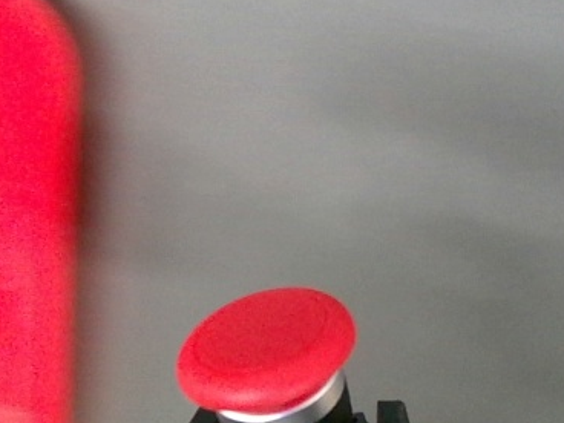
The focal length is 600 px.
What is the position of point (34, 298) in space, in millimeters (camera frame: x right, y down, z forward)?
(-145, 52, 364)

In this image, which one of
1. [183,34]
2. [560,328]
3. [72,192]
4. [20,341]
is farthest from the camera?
[20,341]

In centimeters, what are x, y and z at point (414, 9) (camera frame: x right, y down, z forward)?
(5.8, -8.7, 25.6)

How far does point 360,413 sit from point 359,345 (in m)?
0.191

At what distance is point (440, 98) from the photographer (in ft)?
0.882

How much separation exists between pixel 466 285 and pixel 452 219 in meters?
0.040

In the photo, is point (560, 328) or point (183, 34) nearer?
point (183, 34)

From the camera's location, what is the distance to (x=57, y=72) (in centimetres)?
29.9

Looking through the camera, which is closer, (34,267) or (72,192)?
(72,192)

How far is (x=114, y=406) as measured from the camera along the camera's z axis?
392 millimetres

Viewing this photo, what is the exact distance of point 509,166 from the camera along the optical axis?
275mm

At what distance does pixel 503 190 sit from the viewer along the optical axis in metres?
0.280

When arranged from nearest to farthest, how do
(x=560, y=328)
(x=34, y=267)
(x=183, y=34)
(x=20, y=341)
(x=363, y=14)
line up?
(x=363, y=14), (x=183, y=34), (x=560, y=328), (x=34, y=267), (x=20, y=341)

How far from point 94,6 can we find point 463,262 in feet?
0.710

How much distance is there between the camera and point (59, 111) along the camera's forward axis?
1.005ft

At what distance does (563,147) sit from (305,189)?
12.5cm

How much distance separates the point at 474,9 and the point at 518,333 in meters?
0.171

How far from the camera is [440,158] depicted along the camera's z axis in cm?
28.0

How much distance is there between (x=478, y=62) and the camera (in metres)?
0.259

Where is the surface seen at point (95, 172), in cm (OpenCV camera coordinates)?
(-9.6, -2.0, 32.1)

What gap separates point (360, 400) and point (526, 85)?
205 mm

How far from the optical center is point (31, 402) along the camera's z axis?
0.402 metres

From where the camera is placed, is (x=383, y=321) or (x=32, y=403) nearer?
(x=383, y=321)
